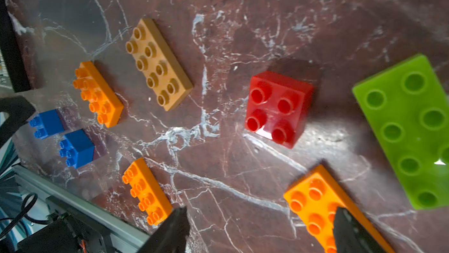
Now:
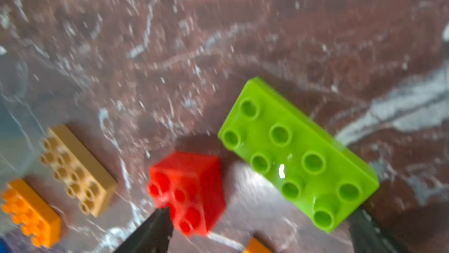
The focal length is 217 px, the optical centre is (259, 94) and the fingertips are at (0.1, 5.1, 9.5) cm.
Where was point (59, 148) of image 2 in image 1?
[148, 40]
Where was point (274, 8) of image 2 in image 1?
out of view
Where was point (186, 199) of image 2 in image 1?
[291, 111]
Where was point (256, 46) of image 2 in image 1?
out of view
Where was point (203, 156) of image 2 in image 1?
[299, 81]
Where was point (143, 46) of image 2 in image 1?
out of view
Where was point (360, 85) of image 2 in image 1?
out of view
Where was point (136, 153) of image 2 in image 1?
[223, 63]
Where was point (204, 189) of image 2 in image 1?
[302, 109]
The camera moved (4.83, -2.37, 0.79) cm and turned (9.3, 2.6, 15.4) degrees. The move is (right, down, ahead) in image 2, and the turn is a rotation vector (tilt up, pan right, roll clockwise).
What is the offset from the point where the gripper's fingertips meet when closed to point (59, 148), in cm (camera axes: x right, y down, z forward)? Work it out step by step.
In image 1: (148, 40)
Lens distortion: small
With the camera's turn undone = (148, 40) rotated by (-9.3, -2.6, -15.4) degrees = (131, 108)
Shift in x = 131 - 59 = 72 px
Pixels from centre = 131 - 259 = -128 px
Depth = (focal length * move right - pixels from centre * move ahead) / shift = (217 * 4.83 - (-128) * 0.79) / 72 = (1048.11 - (-101.12)) / 72 = 1149.23 / 72 = 16.0 cm
Right of the camera: about -14.7 cm
Down from the camera: about 3.7 cm
From the fingertips = (right, down, depth) - fingertips = (-14.7, 3.7, 16.0) - (0.1, 5.1, 9.5) = (-14.8, -1.4, 6.5) cm
Would closing now pinch that exact spot? no
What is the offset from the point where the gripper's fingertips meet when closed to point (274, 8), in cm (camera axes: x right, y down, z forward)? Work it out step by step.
In image 1: out of view, so can't triangulate
Estimated depth: about 9.2 cm
Right of the camera: about 0.6 cm
Down from the camera: about -3.4 cm
From the fingertips = (right, down, depth) - fingertips = (0.6, -3.4, 9.2) - (0.1, 5.1, 9.5) = (0.5, -8.5, -0.3) cm
Would closing now pinch that exact spot? no
